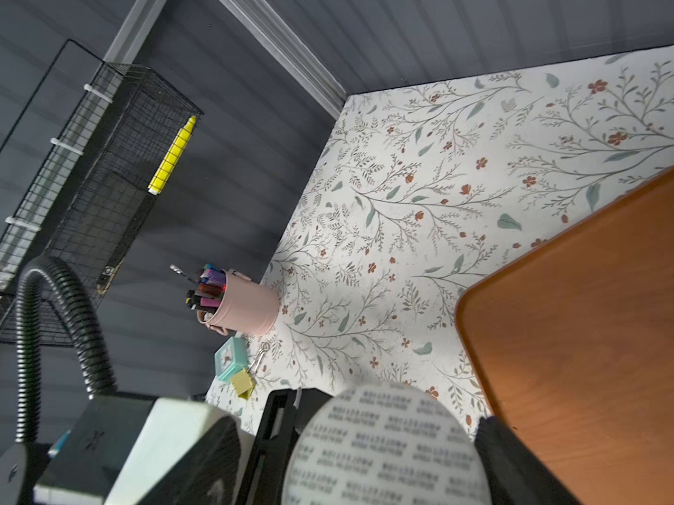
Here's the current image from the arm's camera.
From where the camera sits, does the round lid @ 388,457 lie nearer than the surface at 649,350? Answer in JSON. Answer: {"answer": true}
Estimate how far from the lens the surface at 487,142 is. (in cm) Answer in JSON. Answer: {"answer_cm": 43.2}
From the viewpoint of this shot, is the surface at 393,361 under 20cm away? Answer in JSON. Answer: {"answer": false}
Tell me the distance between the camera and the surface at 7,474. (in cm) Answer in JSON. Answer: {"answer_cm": 15.7}
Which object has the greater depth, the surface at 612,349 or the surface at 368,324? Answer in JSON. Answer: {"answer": "surface at 368,324"}
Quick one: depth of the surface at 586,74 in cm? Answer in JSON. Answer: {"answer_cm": 36.3}
